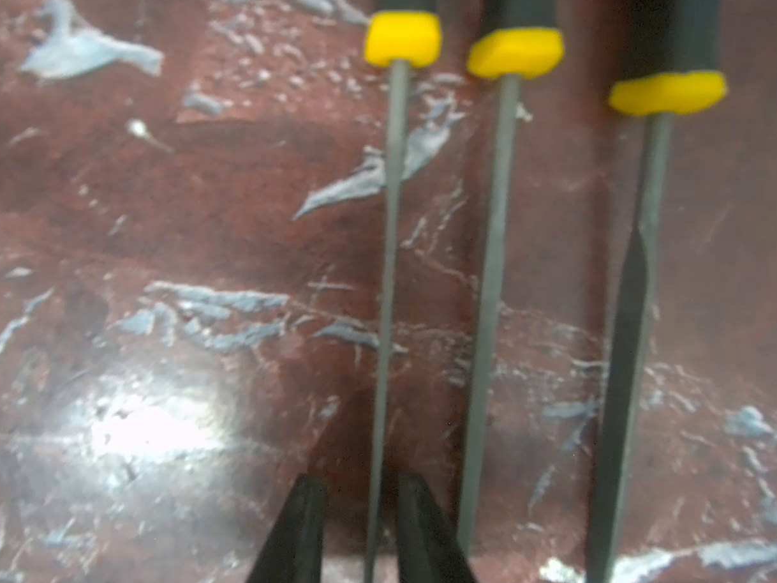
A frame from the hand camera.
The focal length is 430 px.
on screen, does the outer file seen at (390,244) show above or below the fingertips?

In the photo, the outer file seen at (390,244) is above the fingertips.

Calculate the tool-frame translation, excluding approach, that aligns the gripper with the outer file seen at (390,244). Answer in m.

Aligning the claw with the outer file seen at (390,244) in the tool frame takes 0.006 metres to the right and 0.050 metres up.

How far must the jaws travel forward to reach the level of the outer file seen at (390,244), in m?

The outer file seen at (390,244) is 0.016 metres ahead.

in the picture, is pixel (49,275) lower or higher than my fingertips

Pixel (49,275) is higher in the picture.

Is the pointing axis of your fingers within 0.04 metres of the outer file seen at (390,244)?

No.

